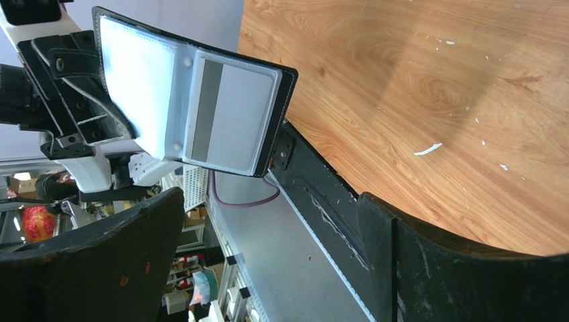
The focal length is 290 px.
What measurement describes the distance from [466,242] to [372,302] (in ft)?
1.197

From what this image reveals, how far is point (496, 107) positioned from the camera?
24.5cm

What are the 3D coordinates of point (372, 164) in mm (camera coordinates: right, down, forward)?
(118, 6, 372)

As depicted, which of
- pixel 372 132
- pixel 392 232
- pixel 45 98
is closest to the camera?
pixel 392 232

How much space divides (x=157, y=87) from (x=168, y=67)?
19 mm

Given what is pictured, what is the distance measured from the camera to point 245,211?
768 millimetres

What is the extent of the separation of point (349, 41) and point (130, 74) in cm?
28.5

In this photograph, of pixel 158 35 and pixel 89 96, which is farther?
pixel 89 96

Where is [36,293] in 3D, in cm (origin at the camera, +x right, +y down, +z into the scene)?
(-5.2, 2.8, 6.0)

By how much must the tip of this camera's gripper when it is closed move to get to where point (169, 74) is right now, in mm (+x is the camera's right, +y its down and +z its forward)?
(-73, -78, 53)

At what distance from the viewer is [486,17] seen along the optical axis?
0.807 ft

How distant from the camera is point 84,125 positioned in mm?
268

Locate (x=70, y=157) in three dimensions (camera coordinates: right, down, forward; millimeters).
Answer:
(-285, -3, 385)

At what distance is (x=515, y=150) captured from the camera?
237 mm

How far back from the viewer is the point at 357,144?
0.393 m

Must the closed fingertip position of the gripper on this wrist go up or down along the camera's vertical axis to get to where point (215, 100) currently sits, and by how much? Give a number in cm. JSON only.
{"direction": "up", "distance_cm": 6.2}

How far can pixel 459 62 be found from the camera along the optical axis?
0.268m

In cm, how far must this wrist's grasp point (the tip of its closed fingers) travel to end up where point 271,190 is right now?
47.3

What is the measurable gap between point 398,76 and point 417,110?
4.6 centimetres

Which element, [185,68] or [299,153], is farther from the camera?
[299,153]

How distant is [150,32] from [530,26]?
283 mm

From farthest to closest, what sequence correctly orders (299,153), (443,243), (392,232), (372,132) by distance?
1. (299,153)
2. (372,132)
3. (392,232)
4. (443,243)

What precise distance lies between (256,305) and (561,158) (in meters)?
0.719

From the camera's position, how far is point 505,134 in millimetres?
242

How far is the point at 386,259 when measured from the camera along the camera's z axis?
0.103 meters

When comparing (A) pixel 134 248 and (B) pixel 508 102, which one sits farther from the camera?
(B) pixel 508 102

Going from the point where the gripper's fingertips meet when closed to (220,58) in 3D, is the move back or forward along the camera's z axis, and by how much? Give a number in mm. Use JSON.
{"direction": "forward", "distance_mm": 48}
